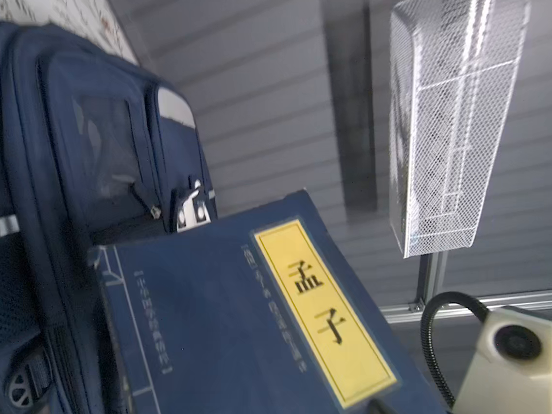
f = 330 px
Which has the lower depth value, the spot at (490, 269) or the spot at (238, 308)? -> the spot at (238, 308)
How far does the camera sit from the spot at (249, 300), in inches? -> roughly 6.5 inches
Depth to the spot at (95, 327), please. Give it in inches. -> roughly 8.4 inches
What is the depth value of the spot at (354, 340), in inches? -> roughly 6.5 inches
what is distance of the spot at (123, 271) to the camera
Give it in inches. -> roughly 6.1 inches
